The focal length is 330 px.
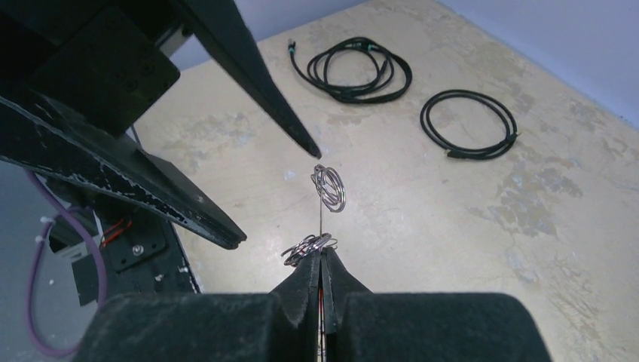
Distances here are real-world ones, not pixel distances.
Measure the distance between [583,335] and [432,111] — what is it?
0.37 m

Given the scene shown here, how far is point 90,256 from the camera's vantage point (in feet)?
1.42

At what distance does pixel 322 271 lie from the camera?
0.11 m

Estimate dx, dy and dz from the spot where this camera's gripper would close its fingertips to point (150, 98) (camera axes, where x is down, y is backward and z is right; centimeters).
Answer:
(-6.7, -0.4, -8.0)

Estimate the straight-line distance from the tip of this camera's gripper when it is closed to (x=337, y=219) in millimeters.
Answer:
312

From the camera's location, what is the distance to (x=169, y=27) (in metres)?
0.14

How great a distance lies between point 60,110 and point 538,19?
77.2cm

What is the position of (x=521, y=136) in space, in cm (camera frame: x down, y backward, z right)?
(-8.1, -53.3, 32.2)

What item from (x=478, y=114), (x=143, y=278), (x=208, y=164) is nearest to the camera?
(x=143, y=278)

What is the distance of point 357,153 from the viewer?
0.52 m

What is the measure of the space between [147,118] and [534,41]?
2.475 ft

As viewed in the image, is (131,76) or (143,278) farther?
(143,278)

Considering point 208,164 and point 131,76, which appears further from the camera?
point 208,164

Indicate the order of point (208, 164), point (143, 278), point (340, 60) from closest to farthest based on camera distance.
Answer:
point (143, 278) → point (208, 164) → point (340, 60)

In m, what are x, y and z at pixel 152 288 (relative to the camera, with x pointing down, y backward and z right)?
(0.130, -0.410, -0.219)

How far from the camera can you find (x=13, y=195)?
1.606ft

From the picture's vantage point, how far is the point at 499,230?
44.3 centimetres

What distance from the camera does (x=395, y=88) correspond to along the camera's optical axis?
60.0cm

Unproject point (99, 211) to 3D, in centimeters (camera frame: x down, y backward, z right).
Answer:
(3.4, -42.8, -29.8)

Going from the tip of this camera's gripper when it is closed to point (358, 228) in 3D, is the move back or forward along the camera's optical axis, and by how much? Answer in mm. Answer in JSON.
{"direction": "forward", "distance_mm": 302}

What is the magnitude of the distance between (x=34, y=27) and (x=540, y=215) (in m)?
0.54

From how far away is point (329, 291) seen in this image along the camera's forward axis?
0.09 m

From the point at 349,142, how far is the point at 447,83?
235 millimetres

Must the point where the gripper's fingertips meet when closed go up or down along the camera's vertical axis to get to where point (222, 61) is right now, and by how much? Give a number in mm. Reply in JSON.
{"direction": "up", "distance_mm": 70}

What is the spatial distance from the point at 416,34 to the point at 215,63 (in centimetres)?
42.3

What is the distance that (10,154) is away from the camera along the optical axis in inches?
3.75
